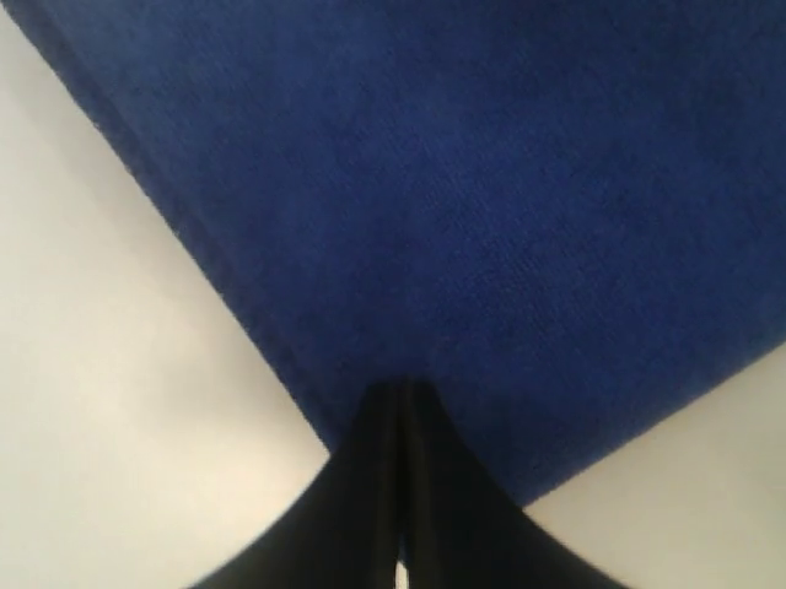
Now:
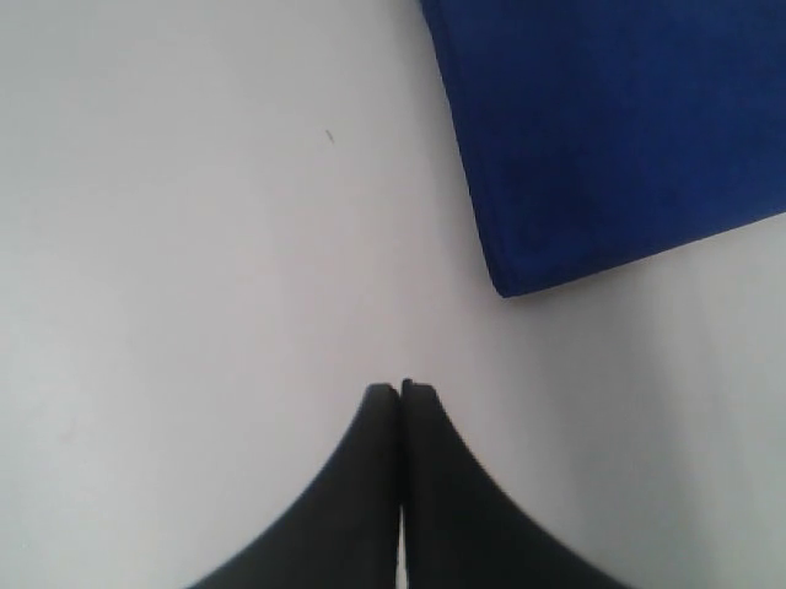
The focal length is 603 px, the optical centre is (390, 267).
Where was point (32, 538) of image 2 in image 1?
out of view
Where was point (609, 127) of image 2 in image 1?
[538, 95]
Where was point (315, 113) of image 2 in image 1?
out of view
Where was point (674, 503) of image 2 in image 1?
out of view
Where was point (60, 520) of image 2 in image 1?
out of view
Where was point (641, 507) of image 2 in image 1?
out of view
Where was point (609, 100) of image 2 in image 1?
[517, 30]
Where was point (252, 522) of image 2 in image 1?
out of view
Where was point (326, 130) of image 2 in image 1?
out of view
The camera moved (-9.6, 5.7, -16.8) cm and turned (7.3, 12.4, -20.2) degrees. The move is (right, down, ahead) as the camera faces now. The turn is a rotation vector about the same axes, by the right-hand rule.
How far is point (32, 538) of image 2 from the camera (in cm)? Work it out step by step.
Match in image 1: out of view, so can't triangulate
Estimated depth ≈ 24.9 cm
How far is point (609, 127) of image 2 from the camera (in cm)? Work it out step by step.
Match in image 1: (538, 95)
Lens distortion: small
With the camera's turn undone = (538, 95) rotated by (-7.3, -12.4, 20.2) degrees = (439, 214)
Disparity in x = 439 - 609 = -170 px
Pixels from centre = 439 - 390 = 49 px
Depth = (focal length · move right - pixels from centre · move ahead) / disparity = (603 · (-9.6) - 49 · (-16.8)) / (-170) = (-5788.8 - (-823.2)) / (-170) = -4965.6 / (-170) = 29.2 cm
